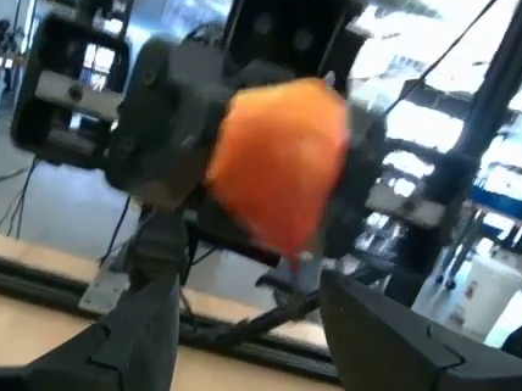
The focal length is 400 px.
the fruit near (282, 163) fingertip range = 0.044 meters.
